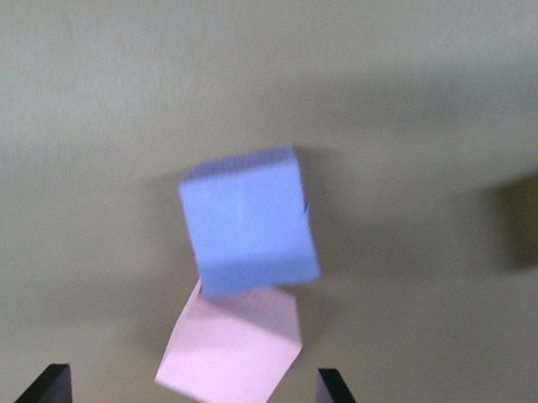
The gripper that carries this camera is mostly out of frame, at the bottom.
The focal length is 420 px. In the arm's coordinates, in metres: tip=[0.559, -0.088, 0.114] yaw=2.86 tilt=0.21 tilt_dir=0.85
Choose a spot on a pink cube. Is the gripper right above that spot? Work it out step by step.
Pink cube: pixel (230, 352)
Going straight down, the gripper lands at: (211, 317)
Gap right in the picture ≈ 0.010 m
Gap up in the picture ≈ -0.021 m
Picture right, in the arm's axes = (cos(yaw), sin(yaw)) = (cos(2.86), sin(2.86)) = (-0.961, 0.278)
Picture up, in the arm's axes = (-sin(yaw), cos(yaw)) = (-0.278, -0.961)
Move = gap right * picture right + gap up * picture up = 0.010 * (-0.961, 0.278) + (-0.021) * (-0.278, -0.961) = (-0.004, 0.023) m
New position = tip + move = (0.559, -0.088) + (-0.004, 0.023) = (0.555, -0.065) m
Length of the move = sqrt((-0.004)^2 + 0.023^2) = 0.023 m
Lined up (within 0.02 m)? 0.023 >= 0.02, so no
